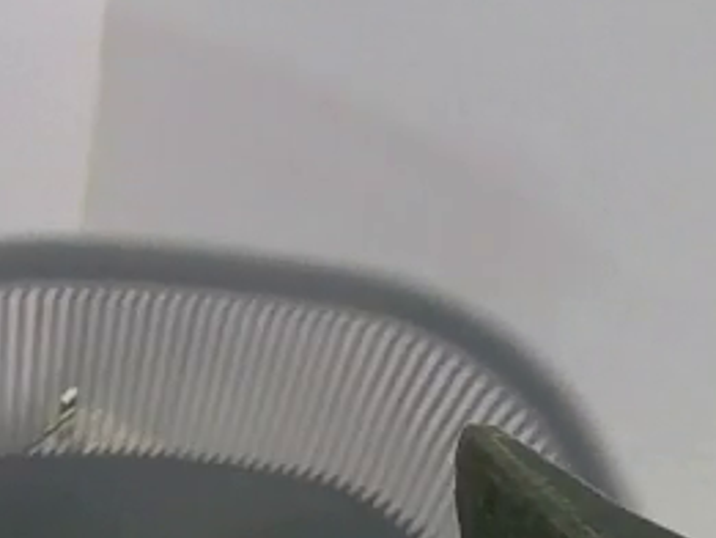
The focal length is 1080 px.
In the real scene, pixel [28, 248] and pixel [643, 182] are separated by 24.4 cm, point to point.
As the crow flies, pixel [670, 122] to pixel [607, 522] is 34.2 cm.
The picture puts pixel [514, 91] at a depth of 45.4 cm.
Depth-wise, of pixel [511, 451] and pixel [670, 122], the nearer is pixel [511, 451].
